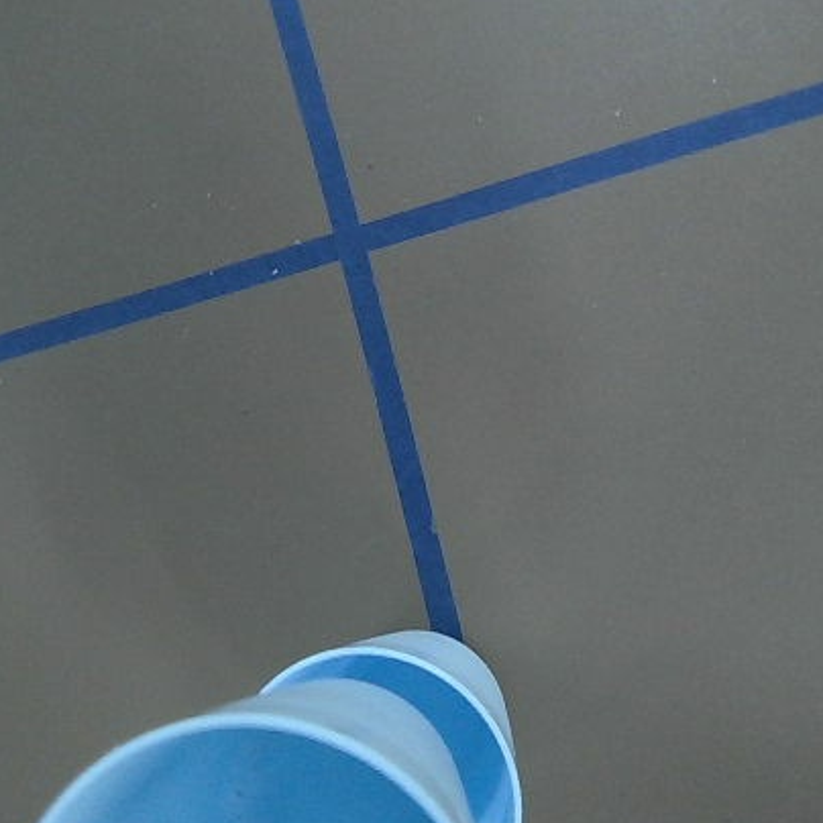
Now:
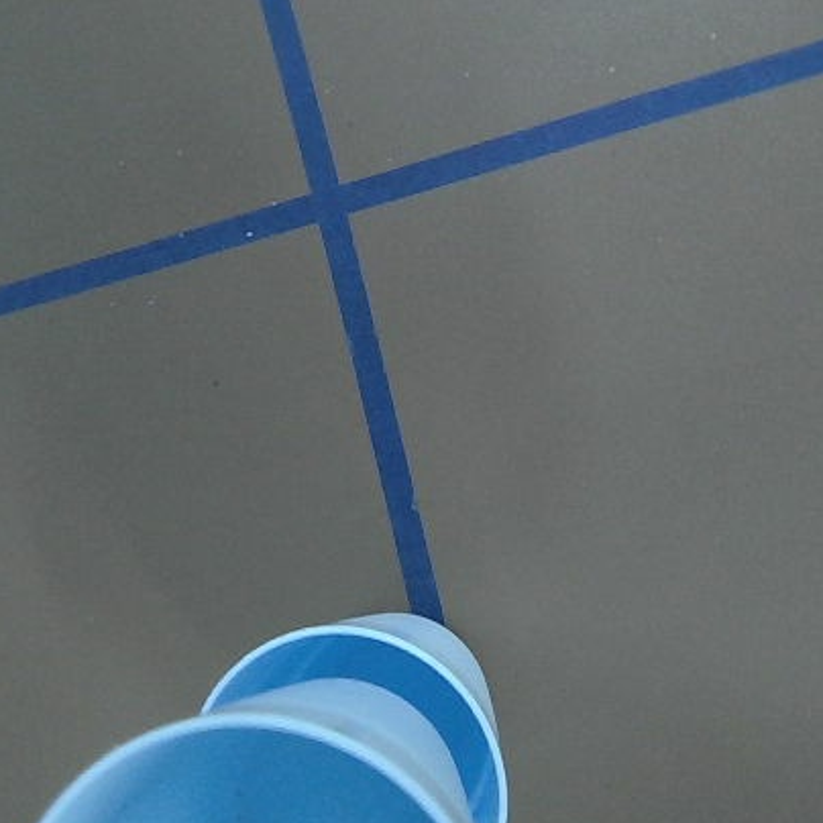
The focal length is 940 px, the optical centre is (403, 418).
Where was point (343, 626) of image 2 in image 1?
[364, 646]
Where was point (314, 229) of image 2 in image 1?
[337, 266]
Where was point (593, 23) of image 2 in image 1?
[600, 69]
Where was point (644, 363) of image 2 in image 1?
[652, 392]
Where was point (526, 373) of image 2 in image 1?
[539, 402]
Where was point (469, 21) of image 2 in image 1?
[482, 68]
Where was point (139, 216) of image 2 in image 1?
[171, 255]
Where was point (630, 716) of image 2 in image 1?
[641, 728]
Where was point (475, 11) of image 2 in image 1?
[488, 58]
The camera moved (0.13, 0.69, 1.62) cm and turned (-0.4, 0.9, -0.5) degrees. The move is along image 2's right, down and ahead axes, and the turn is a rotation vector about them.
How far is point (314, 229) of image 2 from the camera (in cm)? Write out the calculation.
Match in image 1: (337, 266)
Lens distortion: small
Corrected for the turn = (337, 266) rotated by (0.4, -0.9, 0.5) degrees = (323, 258)
Shift in y = 258 − 229 = 29 px
Pixels from centre = 258 − 418 = -160 px
Depth = (focal length × move down − pixels from centre × move ahead) / shift = (940 × 0.69 − (-160) × 1.62) / 29 = (648.6 − (-259.2)) / 29 = 907.8 / 29 = 31.3 cm
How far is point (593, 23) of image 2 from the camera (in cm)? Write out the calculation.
Match in image 1: (600, 69)
Lens distortion: small
Corrected for the turn = (600, 69) rotated by (0.4, -0.9, 0.5) degrees = (588, 64)
Shift in y = 64 − 23 = 41 px
Pixels from centre = 64 − 418 = -354 px
Depth = (focal length × move down − pixels from centre × move ahead) / shift = (940 × 0.69 − (-354) × 1.62) / 41 = (648.6 − (-573.48)) / 41 = 1222.08 / 41 = 29.8 cm
